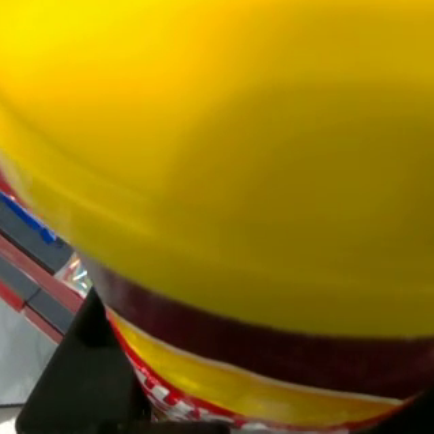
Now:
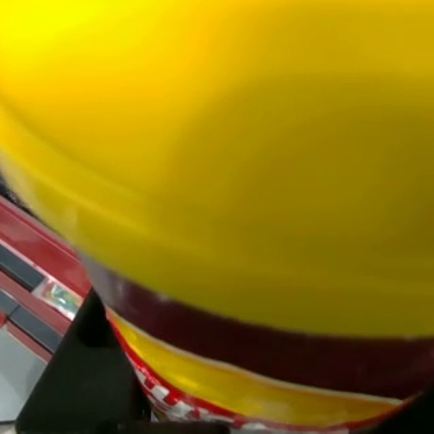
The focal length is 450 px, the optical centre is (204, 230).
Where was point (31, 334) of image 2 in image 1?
[49, 319]
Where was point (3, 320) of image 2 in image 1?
[21, 305]
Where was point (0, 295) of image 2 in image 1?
[21, 280]
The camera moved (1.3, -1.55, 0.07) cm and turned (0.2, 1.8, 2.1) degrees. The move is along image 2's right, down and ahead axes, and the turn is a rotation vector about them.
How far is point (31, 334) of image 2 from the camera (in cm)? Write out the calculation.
Match in image 1: (49, 319)
Lens distortion: small
Without the rotation = (49, 319) rotated by (-0.2, -1.8, -2.1) degrees = (36, 328)
Shift in y = 328 - 334 = -6 px, too small to triangulate
Estimated depth ≈ 113.4 cm
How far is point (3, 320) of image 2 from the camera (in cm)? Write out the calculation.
Match in image 1: (21, 305)
Lens distortion: small
Without the rotation = (21, 305) rotated by (-0.2, -1.8, -2.1) degrees = (7, 315)
Shift in y = 315 - 320 = -5 px, too small to triangulate
Estimated depth ≈ 115.4 cm
